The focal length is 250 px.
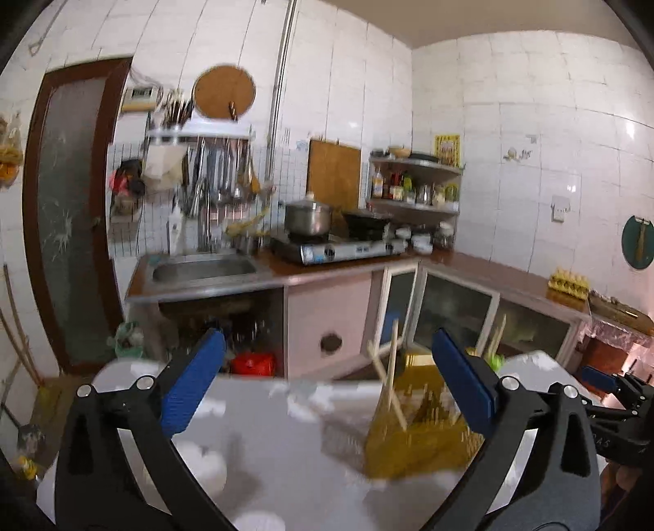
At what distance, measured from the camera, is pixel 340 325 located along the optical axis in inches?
52.11

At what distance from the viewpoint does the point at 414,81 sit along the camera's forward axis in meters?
1.89

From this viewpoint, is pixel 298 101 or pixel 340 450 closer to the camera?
pixel 340 450

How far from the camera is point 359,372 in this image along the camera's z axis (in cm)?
144.6

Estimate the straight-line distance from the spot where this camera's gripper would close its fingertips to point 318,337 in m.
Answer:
1.16

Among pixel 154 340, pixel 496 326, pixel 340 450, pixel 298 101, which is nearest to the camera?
pixel 340 450

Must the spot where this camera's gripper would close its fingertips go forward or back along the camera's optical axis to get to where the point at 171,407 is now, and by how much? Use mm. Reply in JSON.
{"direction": "back", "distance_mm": 72}

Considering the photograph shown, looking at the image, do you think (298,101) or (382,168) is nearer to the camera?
(298,101)

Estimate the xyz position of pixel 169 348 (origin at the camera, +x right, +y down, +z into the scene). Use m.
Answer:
(-0.946, 0.532, 1.243)

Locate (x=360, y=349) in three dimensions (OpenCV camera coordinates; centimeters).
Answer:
(21.3, 56.5, 151.4)

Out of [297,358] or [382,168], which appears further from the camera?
[382,168]

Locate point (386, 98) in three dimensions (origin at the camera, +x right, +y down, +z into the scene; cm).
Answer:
(50.9, -137.4, 178.5)

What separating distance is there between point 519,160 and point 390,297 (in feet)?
4.51

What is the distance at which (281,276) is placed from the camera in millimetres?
984

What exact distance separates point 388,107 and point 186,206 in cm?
174.2

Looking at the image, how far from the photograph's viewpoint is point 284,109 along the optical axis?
4.426ft

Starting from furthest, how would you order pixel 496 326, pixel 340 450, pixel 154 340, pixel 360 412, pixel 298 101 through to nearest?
pixel 298 101 > pixel 496 326 > pixel 154 340 > pixel 360 412 > pixel 340 450

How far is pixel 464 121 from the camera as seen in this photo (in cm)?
160.7

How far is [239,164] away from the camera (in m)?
1.26

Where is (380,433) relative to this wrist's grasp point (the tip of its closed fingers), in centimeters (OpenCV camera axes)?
(6.3, 16.8, 11.0)

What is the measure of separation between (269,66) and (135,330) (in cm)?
168.8

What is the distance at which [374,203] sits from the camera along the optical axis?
1928 mm

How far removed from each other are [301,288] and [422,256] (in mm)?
873

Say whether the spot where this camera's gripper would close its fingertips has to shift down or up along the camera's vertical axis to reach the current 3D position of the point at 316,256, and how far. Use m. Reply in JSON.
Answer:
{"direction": "up", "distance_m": 0.052}

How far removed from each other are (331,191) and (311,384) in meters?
1.44

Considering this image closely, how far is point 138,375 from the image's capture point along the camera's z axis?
335 millimetres

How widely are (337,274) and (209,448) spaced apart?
0.91 meters
